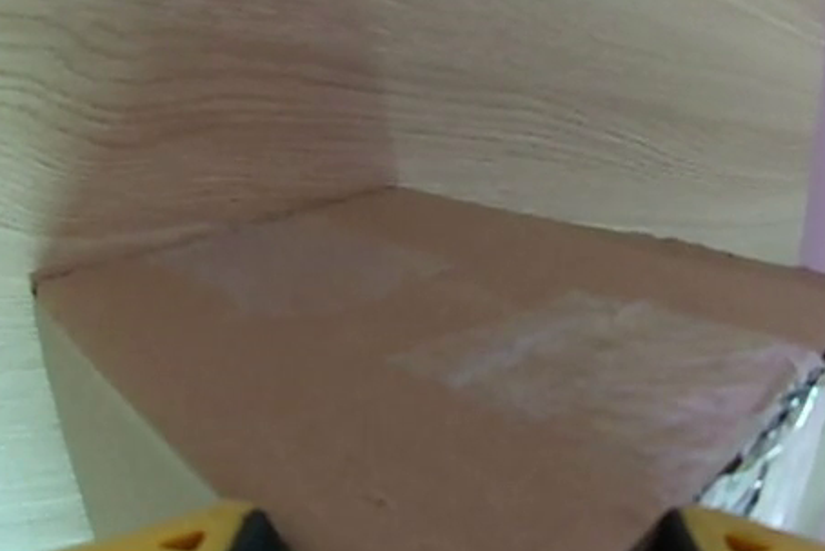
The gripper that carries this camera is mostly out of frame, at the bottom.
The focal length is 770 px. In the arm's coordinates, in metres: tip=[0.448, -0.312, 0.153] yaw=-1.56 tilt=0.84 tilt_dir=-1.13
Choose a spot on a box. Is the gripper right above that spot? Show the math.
Box: at (467, 404)
Where the gripper would land: (475, 542)
Offset right in the picture ≈ 0.021 m
Offset up in the picture ≈ 0.006 m
Picture right, in the arm's axes = (cos(yaw), sin(yaw)) = (cos(-1.56), sin(-1.56)) = (0.011, -1.000)
Picture up, in the arm's axes = (-sin(yaw), cos(yaw)) = (1.000, 0.011)
Move = offset right * picture right + offset up * picture up = 0.021 * (0.011, -1.000) + 0.006 * (1.000, 0.011) = (0.006, -0.021) m
New position = tip + move = (0.448, -0.312) + (0.006, -0.021) = (0.454, -0.333) m
Length of the move = sqrt(0.006^2 + (-0.021)^2) = 0.022 m
Lined up (within 0.02 m)? 0.022 >= 0.02, so no
